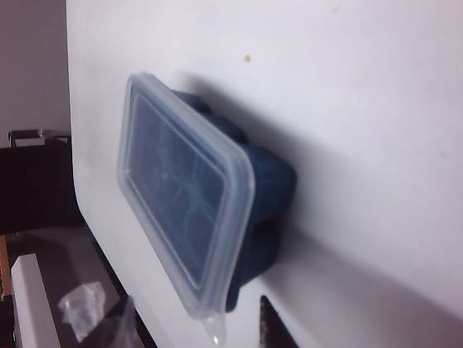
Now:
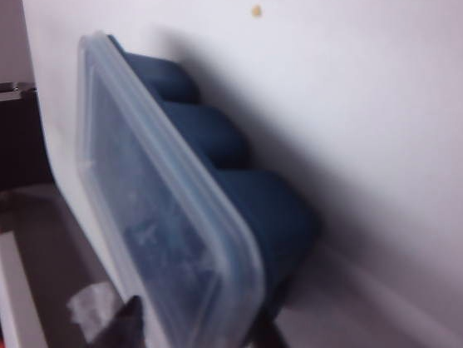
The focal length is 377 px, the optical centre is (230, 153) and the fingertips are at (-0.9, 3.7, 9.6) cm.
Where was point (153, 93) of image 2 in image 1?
[185, 102]
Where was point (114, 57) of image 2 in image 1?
[157, 83]
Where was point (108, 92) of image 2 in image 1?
[149, 108]
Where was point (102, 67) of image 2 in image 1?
[148, 90]
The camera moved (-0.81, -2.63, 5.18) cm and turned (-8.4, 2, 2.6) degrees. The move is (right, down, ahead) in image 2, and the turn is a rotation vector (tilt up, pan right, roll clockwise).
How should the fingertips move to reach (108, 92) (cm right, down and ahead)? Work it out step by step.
Match in image 1: (149, 108)
Lens distortion: small
Corrected for the turn = (149, 108) rotated by (8.4, -2, -2.6) degrees = (129, 54)
Disparity in y = 54 − 92 = -38 px
Pixels from centre = 54 − 153 = -99 px
Depth = (focal length × move down − pixels from centre × move ahead) / disparity = (377 × (-2.63) − (-99) × 5.18) / (-38) = (-991.51 − (-512.82)) / (-38) = -478.69 / (-38) = 12.6 cm
Right of the camera = (x − centre x) × depth / focal length = (108 − 230) × 12.6 / 377 = -4.1 cm
Down from the camera = (y − centre y) × depth / focal length = (92 − 153) × 12.6 / 377 = -2.0 cm
From the fingertips = (right, down, depth) − fingertips = (-4.1, -2.0, 12.6) − (-0.9, 3.7, 9.6) = (-3.2, -5.7, 3.0) cm
Would the fingertips close on that exact spot? no
